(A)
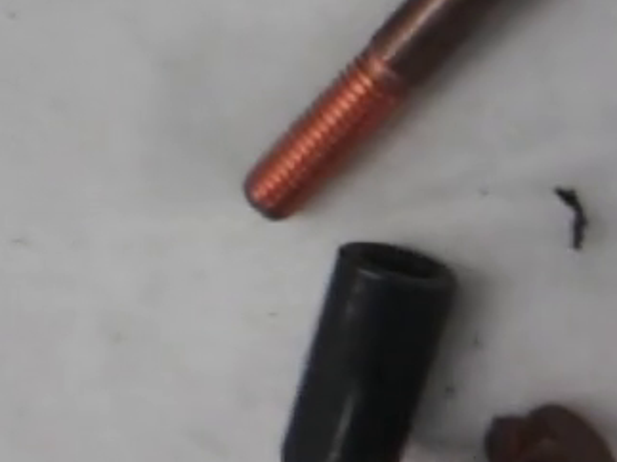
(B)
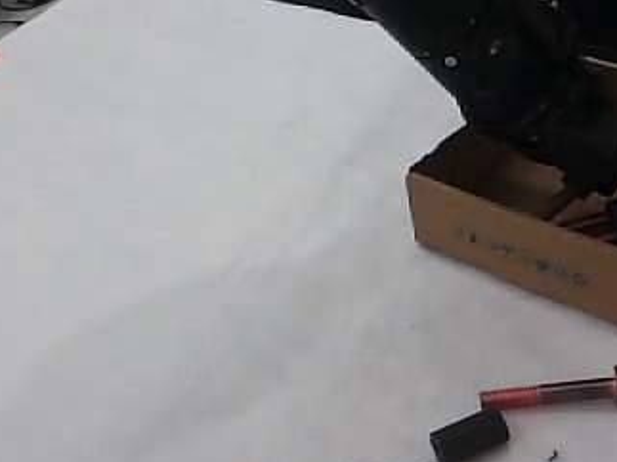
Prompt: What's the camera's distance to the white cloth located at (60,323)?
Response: Approx. 0.551 m

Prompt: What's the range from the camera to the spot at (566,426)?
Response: Approx. 0.427 m

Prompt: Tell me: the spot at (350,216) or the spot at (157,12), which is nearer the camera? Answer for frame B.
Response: The spot at (350,216)

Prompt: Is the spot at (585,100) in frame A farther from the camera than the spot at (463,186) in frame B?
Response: No

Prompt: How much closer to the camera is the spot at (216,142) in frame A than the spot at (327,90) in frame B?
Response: 0.535 m

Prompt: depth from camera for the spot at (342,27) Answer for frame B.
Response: Approx. 0.746 m

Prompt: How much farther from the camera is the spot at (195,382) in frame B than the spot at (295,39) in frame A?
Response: 0.354 m

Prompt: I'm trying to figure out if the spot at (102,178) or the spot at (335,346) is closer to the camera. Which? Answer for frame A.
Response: The spot at (335,346)

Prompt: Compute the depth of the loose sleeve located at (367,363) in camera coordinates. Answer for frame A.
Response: Approx. 0.129 m

